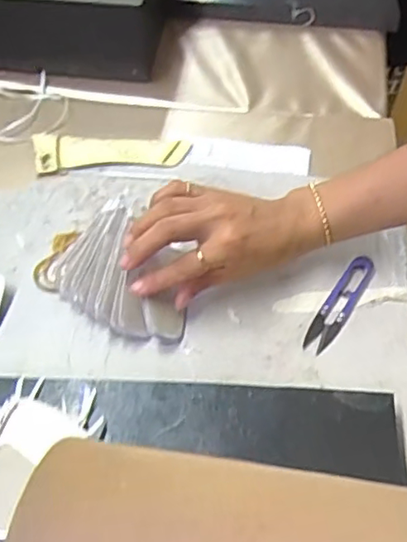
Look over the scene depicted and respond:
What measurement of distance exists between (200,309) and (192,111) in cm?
27.4

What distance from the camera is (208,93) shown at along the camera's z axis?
0.667 metres

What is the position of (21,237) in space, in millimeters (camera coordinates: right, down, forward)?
(-162, -29, 525)

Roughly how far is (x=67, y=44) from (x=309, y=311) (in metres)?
0.413

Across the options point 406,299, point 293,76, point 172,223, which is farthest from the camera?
point 293,76

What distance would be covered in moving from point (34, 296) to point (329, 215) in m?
0.252

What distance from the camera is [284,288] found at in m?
0.480

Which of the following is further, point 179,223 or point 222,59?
point 222,59

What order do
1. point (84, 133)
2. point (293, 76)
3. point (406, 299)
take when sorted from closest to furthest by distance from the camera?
point (406, 299), point (84, 133), point (293, 76)

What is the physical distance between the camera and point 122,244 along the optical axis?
0.451m

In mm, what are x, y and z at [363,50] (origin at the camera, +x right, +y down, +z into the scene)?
(207, -283, 734)

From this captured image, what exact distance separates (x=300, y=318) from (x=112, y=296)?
0.151m

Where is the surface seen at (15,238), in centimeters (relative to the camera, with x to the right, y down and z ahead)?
(-16.7, -2.8, 52.4)

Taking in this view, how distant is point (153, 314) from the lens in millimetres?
438

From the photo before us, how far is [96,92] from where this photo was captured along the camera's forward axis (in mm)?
673

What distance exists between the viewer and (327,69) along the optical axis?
0.702m

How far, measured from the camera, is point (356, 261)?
1.583ft

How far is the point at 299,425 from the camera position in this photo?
38.2 cm

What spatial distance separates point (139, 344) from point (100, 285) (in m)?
0.055

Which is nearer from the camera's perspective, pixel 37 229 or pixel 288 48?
pixel 37 229

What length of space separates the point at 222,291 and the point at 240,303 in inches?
0.68

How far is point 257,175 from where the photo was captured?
1.858 feet
